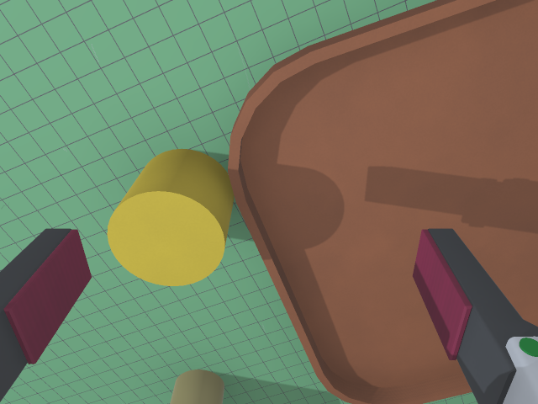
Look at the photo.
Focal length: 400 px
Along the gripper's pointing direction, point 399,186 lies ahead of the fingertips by 4 inches.
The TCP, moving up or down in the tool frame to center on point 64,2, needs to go 3 inches up.
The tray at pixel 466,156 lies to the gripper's right.
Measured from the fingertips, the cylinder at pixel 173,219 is 2 inches away.
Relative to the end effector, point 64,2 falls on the left.
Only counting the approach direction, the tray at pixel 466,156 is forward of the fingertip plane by 4 inches.
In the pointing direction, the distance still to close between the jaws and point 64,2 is 3 inches.
